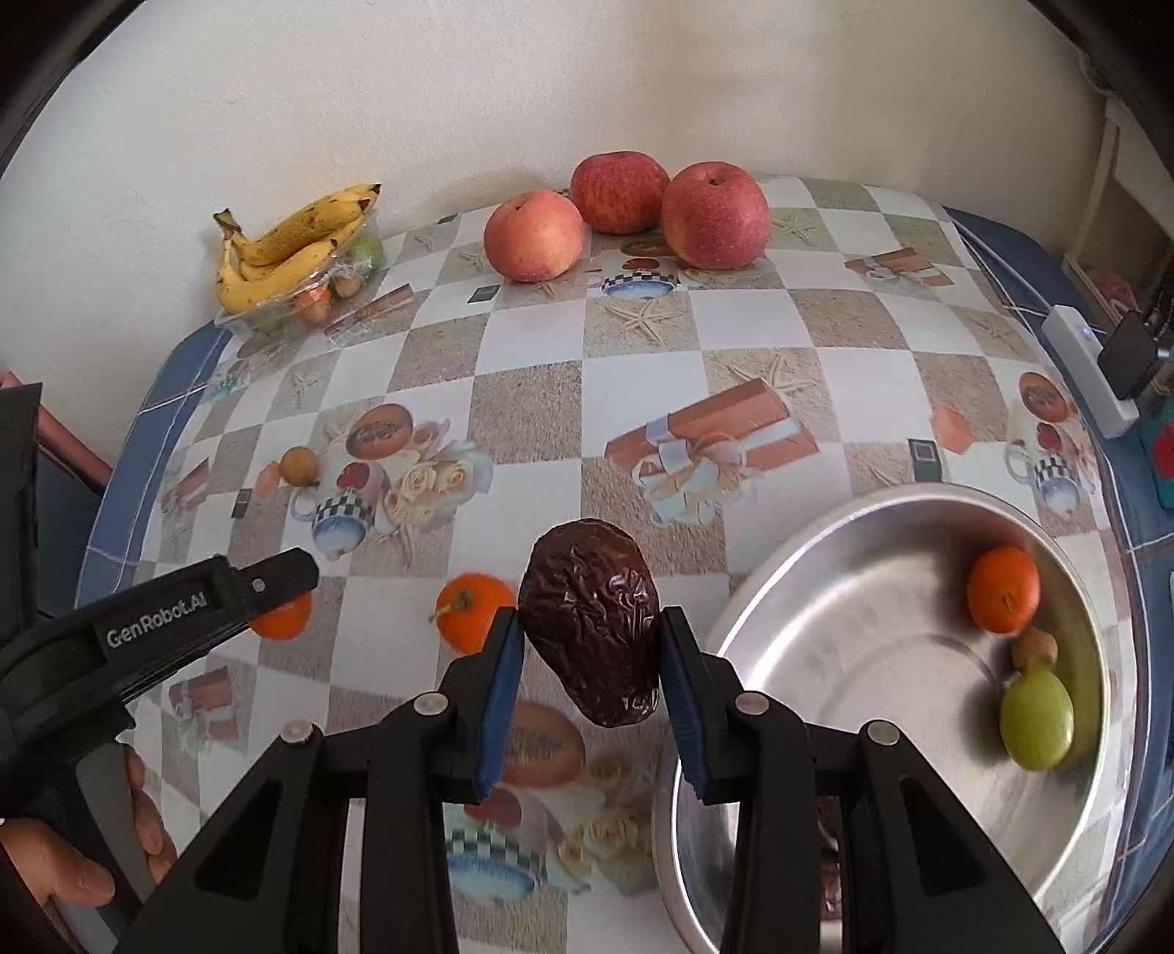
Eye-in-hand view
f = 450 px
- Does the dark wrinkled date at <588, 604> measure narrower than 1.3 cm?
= No.
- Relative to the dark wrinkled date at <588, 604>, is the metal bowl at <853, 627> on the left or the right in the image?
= right
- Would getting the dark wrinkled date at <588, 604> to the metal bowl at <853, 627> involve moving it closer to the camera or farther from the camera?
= farther
